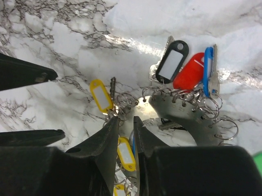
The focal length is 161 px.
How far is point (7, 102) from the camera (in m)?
0.298
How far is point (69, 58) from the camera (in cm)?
22.9
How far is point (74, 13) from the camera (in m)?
0.213
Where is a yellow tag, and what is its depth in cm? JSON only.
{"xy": [126, 153], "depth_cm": 21.2}
